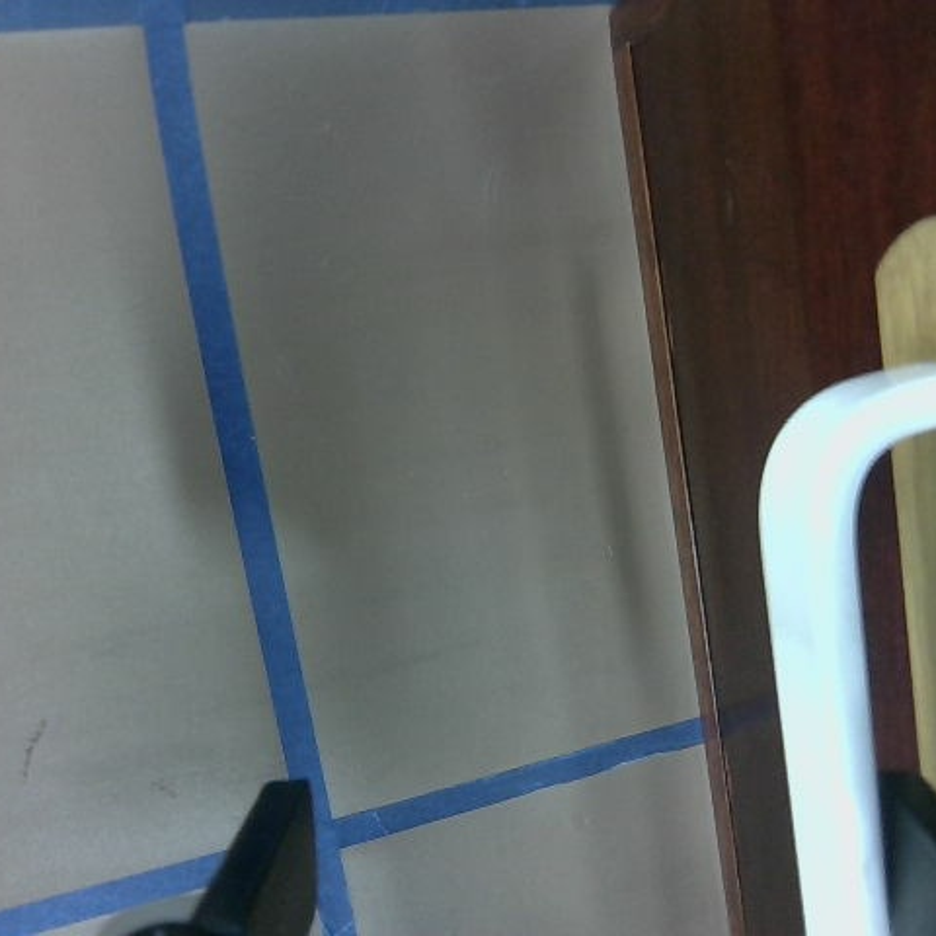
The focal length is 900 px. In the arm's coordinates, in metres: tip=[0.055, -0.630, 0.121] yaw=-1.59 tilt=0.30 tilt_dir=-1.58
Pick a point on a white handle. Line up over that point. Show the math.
White handle: at (825, 449)
Where the gripper would land: (436, 617)
Error right in the image ≈ 0.033 m
Error up in the image ≈ 0.062 m
Image right, in the arm's axes = (cos(yaw), sin(yaw)) = (cos(-1.59), sin(-1.59)) = (-0.019, -1.000)
Image up, in the arm's axes = (-sin(yaw), cos(yaw)) = (1.000, -0.019)
Move = error right · image right + error up · image up = 0.033 · (-0.019, -1.000) + 0.062 · (1.000, -0.019) = (0.061, -0.034) m
Target = tip + move = (0.055, -0.630) + (0.061, -0.034) = (0.116, -0.664) m
Length of the move = √(0.061² + (-0.034)²) = 0.070 m
Lined up to begin with (within 0.02 m)? 0.070 ≥ 0.02, so no
